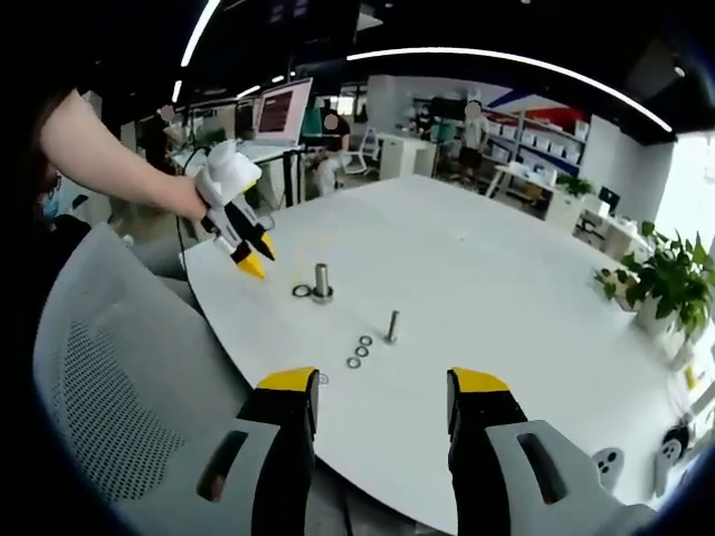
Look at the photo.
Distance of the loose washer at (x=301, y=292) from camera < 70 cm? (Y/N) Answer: Y
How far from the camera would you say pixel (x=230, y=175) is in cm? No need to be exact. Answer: approximately 24 cm
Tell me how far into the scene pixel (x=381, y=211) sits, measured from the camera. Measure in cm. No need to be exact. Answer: approximately 73 cm
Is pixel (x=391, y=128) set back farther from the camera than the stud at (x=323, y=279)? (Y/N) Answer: Y
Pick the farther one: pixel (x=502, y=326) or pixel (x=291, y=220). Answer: pixel (x=291, y=220)
